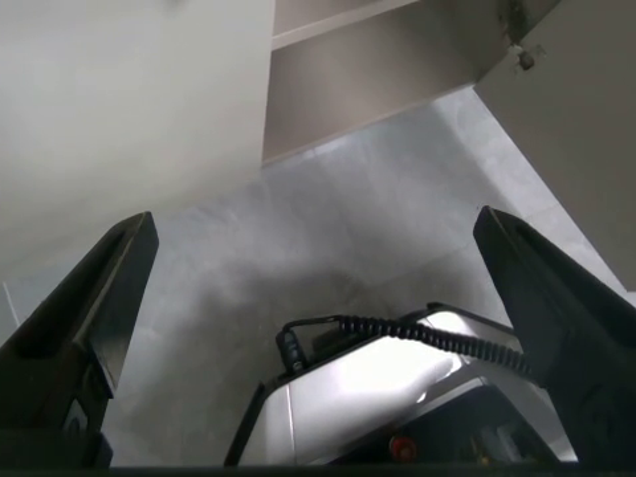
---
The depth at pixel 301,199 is 77.2 centimetres.
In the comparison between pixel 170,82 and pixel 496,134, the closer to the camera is pixel 170,82.
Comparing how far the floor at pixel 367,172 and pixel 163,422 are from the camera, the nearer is pixel 163,422.
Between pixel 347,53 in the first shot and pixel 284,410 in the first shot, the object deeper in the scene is pixel 347,53 in the first shot.
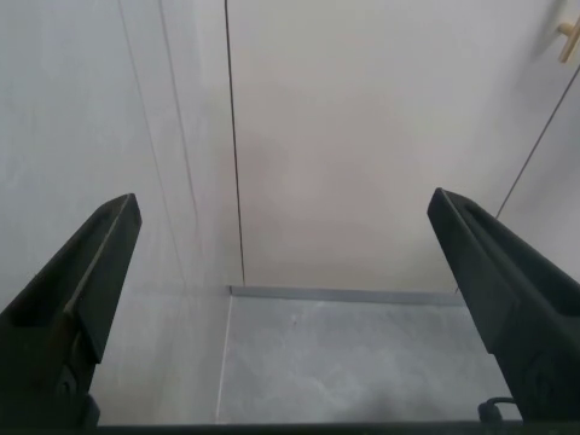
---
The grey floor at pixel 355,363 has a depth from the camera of 76.9 centimetres.
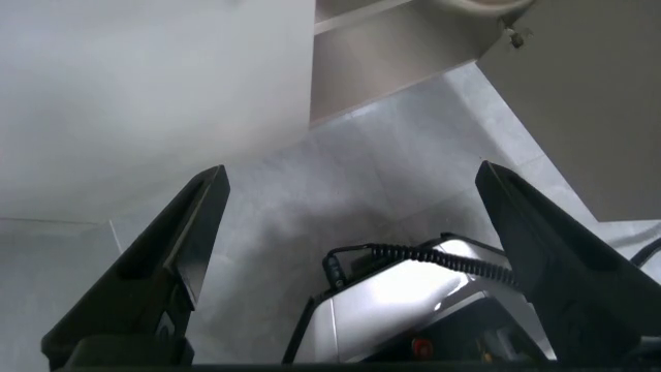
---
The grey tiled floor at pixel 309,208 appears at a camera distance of 74.5 centimetres.
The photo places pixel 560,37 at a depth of 52.4 centimetres.
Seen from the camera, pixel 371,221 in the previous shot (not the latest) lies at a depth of 67.8 centimetres.
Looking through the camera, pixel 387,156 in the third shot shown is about 77.6 centimetres away.
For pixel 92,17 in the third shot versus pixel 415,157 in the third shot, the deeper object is pixel 415,157 in the third shot.
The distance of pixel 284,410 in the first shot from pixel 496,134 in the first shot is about 65.7 centimetres.
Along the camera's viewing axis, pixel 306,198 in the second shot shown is 63.7 centimetres out.
